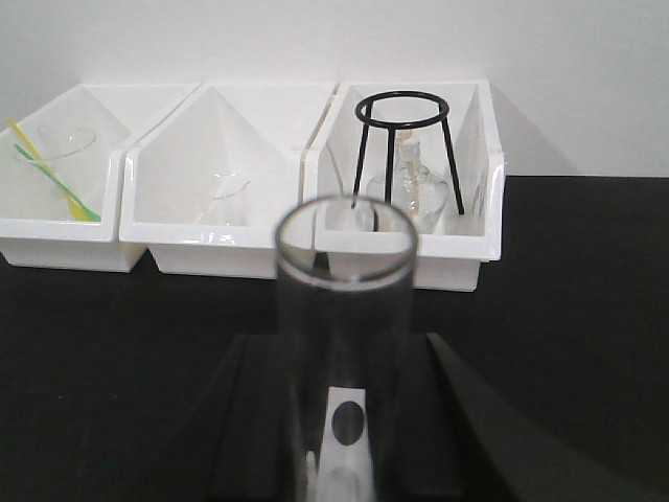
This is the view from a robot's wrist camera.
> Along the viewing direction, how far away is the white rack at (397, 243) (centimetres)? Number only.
13.8
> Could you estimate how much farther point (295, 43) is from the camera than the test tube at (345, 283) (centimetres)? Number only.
46.5
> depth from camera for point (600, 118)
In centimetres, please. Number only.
54.7
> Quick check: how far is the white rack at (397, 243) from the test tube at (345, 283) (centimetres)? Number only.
5.1
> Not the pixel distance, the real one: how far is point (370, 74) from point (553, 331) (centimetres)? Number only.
32.2
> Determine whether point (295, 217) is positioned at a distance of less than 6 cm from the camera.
no
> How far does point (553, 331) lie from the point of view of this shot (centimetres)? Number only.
39.6
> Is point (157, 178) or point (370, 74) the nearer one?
point (157, 178)
